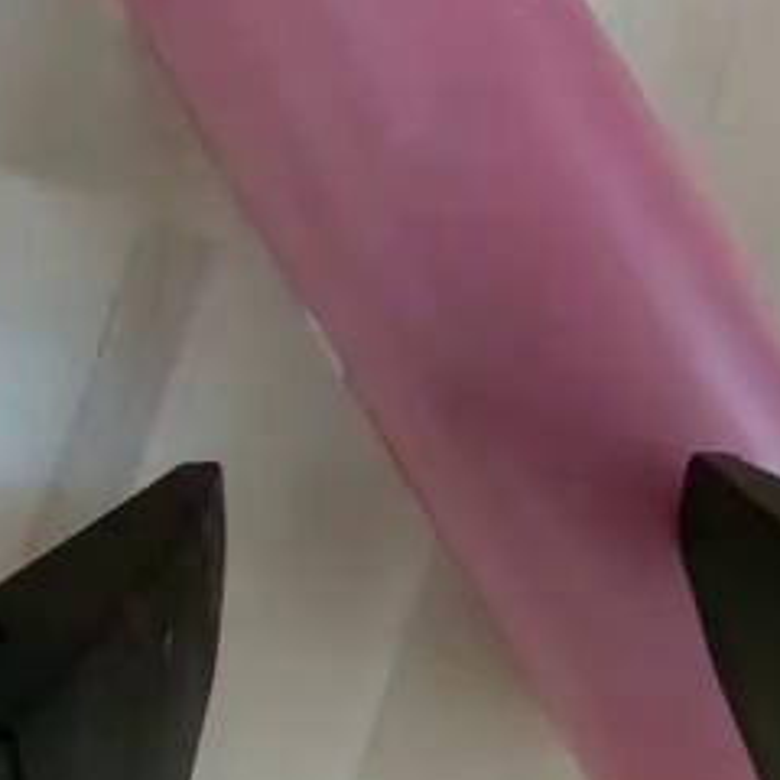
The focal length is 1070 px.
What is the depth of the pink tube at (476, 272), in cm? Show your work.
Real span ≈ 4.9 cm
Edge pixels: (338, 355), (675, 154)
Apparent span = sqrt((675 - 338)^2 + (355 - 154)^2) = 392 px
Depth = focal length * real span / apparent span = 1070 * 4.9 / 392 = 13.4 cm
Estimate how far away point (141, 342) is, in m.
0.156
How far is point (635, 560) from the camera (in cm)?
12.5
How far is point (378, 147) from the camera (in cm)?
12.6
